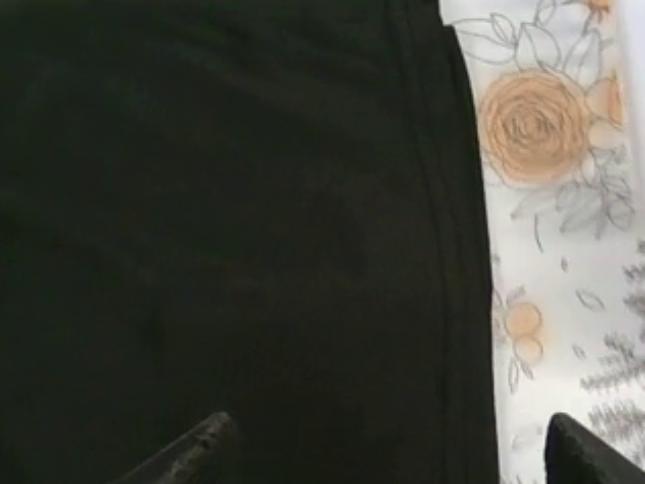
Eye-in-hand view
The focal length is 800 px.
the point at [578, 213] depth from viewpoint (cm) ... 26.6
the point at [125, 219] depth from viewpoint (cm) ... 26.6
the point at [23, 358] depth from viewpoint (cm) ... 26.0
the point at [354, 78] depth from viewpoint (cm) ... 27.2
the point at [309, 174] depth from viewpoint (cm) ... 26.8
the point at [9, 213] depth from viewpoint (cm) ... 26.5
